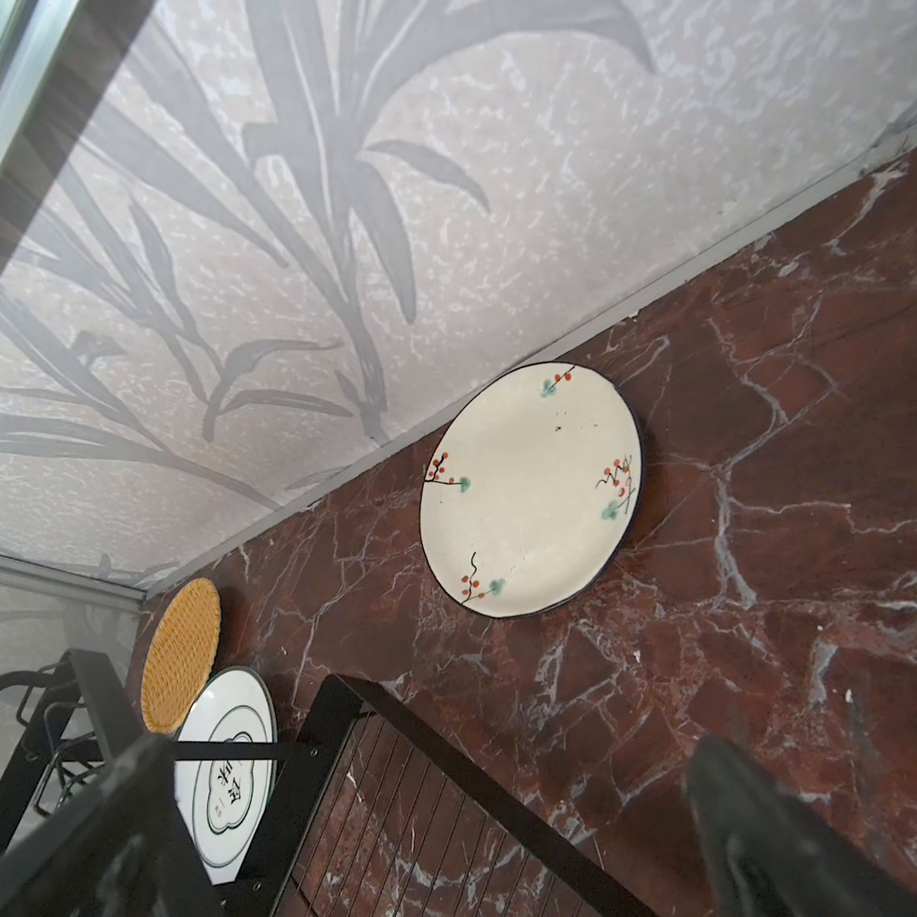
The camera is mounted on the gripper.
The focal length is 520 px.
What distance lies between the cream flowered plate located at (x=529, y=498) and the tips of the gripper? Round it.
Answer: From the fingertips, the distance to the cream flowered plate located at (x=529, y=498) comes to 13 in.
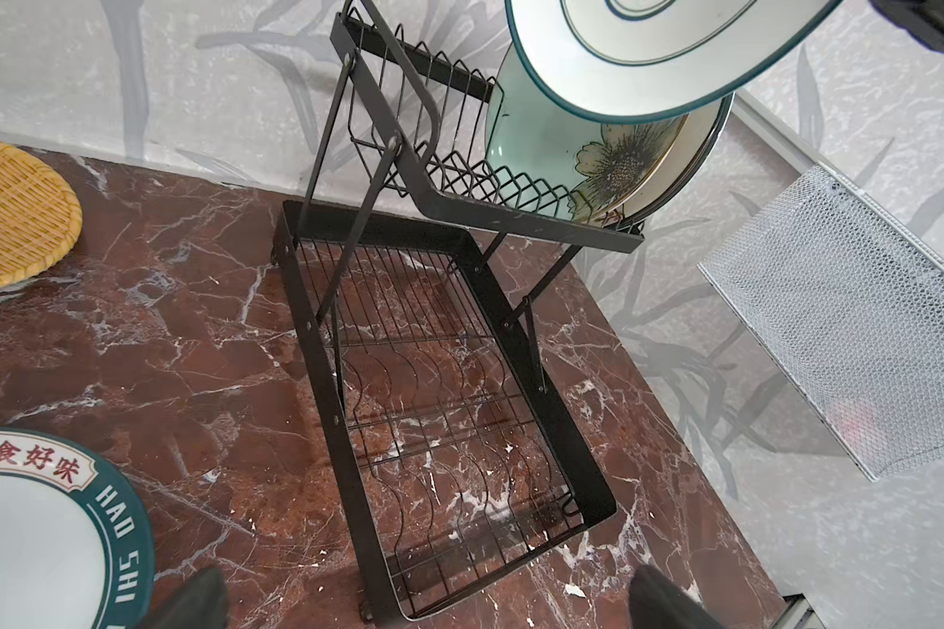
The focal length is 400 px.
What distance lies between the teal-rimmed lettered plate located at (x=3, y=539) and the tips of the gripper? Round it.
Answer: From the fingertips, the distance to the teal-rimmed lettered plate located at (x=3, y=539) comes to 12 in.
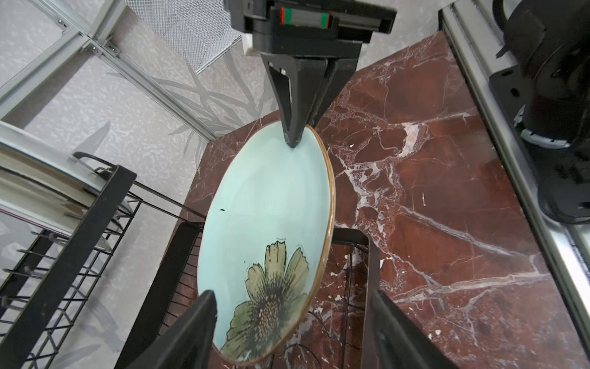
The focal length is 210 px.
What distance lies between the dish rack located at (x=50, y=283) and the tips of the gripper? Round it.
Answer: From the fingertips, the distance to the dish rack located at (x=50, y=283) comes to 8 in.
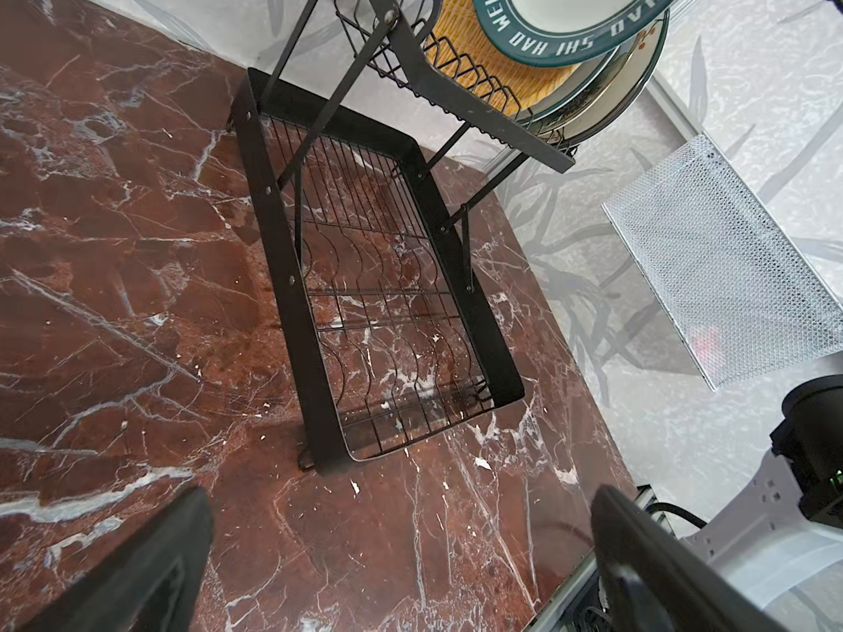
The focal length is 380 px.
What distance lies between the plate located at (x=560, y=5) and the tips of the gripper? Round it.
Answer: From the fingertips, the distance to the plate located at (x=560, y=5) comes to 15 in.
